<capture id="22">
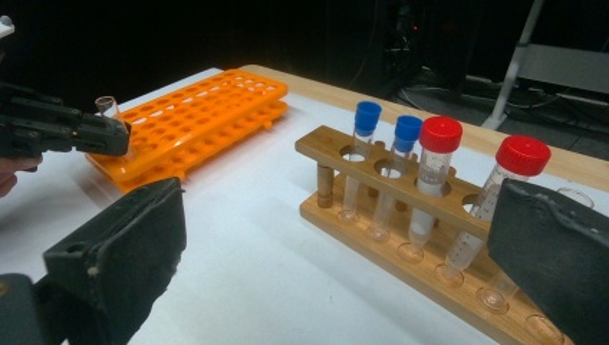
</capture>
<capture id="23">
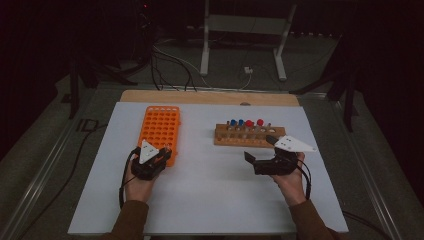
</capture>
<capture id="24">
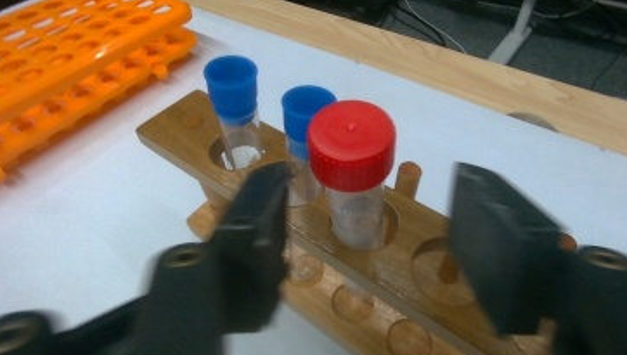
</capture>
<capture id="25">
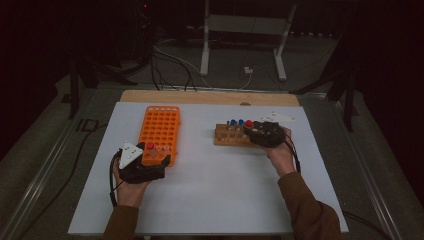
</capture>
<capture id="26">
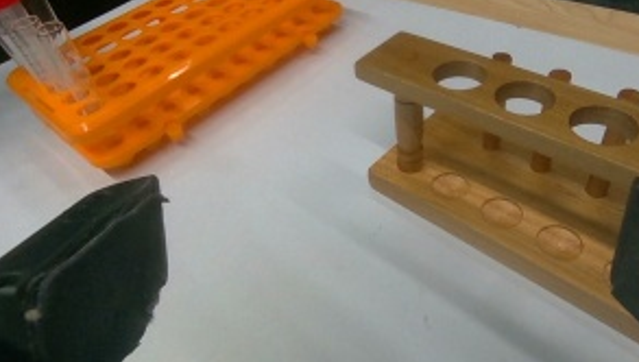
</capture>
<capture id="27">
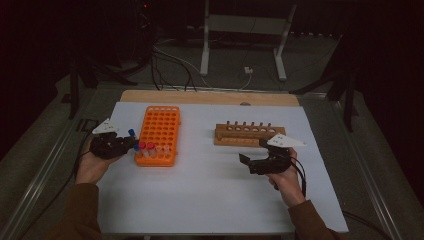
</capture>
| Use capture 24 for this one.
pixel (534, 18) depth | 155.1 cm |
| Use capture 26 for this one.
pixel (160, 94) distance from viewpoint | 30.8 cm |
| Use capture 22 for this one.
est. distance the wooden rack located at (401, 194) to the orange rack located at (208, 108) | 28.0 cm |
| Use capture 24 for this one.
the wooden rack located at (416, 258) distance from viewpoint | 11.7 cm |
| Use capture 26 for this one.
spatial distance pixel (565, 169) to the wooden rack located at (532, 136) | 9.0 cm |
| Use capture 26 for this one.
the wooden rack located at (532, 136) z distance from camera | 16.8 cm |
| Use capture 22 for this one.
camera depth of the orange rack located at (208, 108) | 39.0 cm |
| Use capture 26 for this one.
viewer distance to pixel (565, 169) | 24.1 cm |
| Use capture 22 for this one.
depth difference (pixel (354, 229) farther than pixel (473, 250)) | 6.7 cm |
